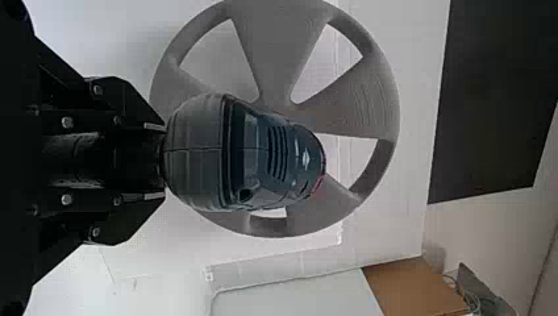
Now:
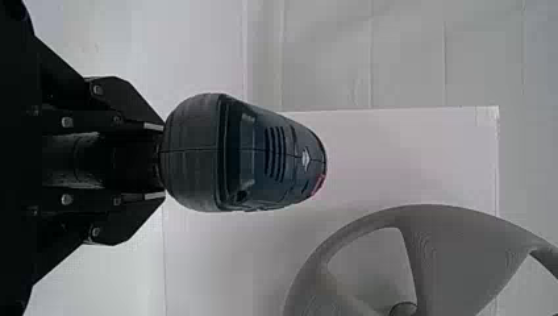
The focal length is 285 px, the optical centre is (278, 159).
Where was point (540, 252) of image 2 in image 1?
[338, 21]
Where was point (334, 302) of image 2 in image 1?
[184, 88]
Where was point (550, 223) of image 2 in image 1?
[428, 67]
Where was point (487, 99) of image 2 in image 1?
out of view
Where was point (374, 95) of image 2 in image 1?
out of view
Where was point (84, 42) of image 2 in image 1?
out of view
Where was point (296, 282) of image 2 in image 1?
[154, 81]
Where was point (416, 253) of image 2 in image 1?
[243, 33]
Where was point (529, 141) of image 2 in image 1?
out of view
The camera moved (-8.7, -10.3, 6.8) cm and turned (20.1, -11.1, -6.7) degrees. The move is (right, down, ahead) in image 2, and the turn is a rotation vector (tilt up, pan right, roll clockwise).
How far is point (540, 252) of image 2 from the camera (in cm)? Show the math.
Match in image 1: (338, 21)
Lens distortion: small
Without the rotation = (338, 21) rotated by (-20.1, 11.1, 6.7) degrees = (400, 136)
Shift in x = 400 - 540 = -140 px
Pixels from centre = 400 - 278 = 122 px
Depth = (focal length * move right - pixels from centre * move ahead) / shift = (285 * (-8.7) - 122 * 6.8) / (-140) = (-2479.5 - 829.6) / (-140) = -3309.1 / (-140) = 23.6 cm
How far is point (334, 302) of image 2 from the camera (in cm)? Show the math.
Match in image 1: (184, 88)
Lens distortion: small
Without the rotation = (184, 88) rotated by (-20.1, 11.1, 6.7) degrees = (247, 184)
Shift in y = 184 - 302 = -118 px
Pixels from centre = 184 - 159 = 25 px
Depth = (focal length * move down - pixels from centre * move ahead) / shift = (285 * (-10.3) - 25 * 6.8) / (-118) = (-2935.5 - 170) / (-118) = -3105.5 / (-118) = 26.3 cm
